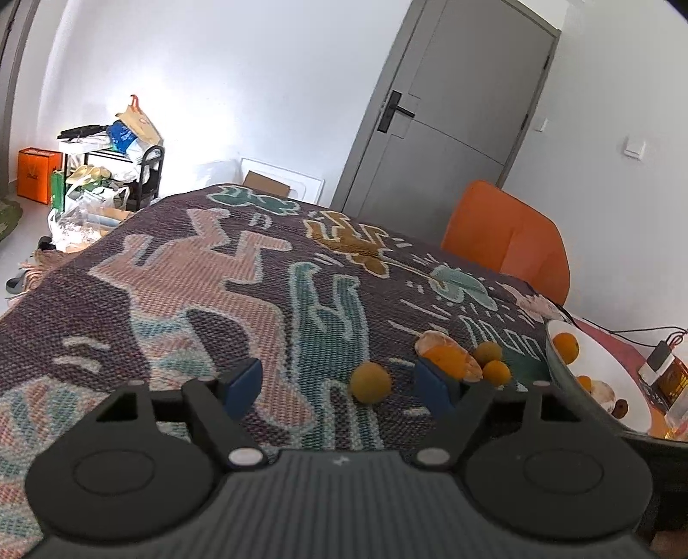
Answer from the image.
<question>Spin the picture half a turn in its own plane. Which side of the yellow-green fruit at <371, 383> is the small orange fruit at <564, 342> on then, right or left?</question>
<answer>left</answer>
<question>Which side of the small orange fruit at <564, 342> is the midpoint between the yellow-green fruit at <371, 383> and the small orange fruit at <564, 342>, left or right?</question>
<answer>left</answer>
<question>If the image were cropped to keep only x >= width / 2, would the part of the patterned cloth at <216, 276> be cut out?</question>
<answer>yes</answer>
